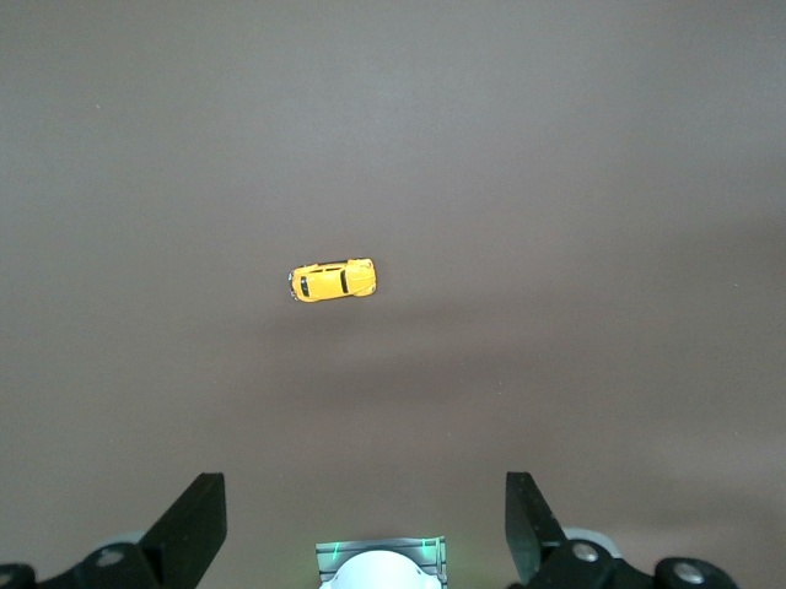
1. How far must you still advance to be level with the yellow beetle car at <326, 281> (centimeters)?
Approx. 43.3 cm.
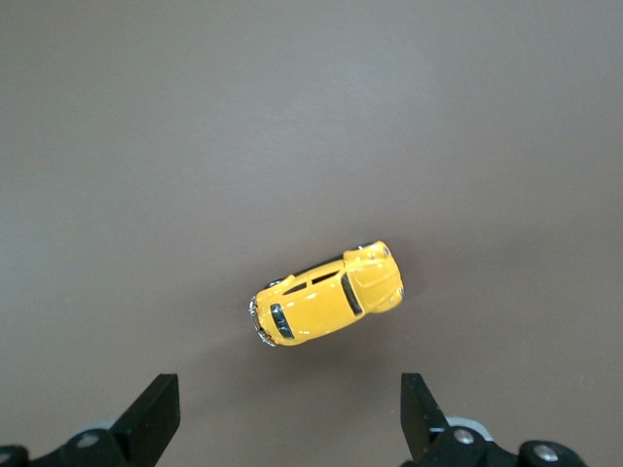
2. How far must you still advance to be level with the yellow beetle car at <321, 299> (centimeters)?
Approx. 8.3 cm.
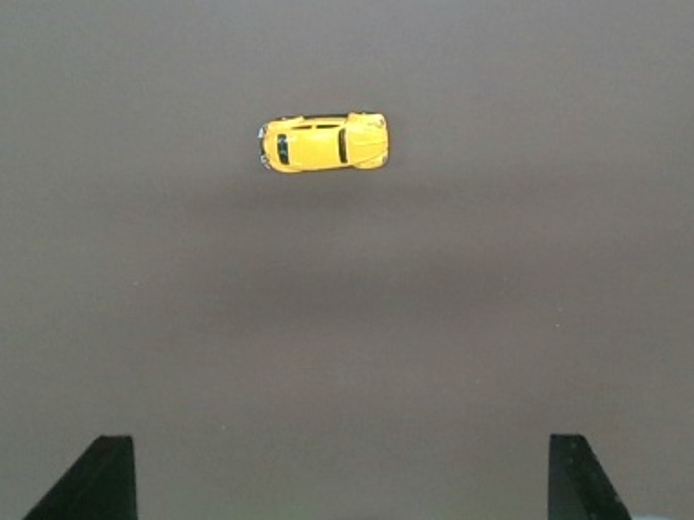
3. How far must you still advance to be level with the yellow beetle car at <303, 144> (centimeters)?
Approx. 42.7 cm.
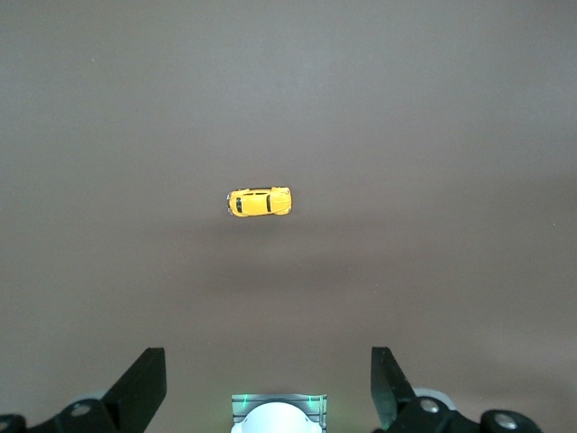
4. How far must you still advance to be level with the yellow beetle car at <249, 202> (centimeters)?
Approx. 42.7 cm.
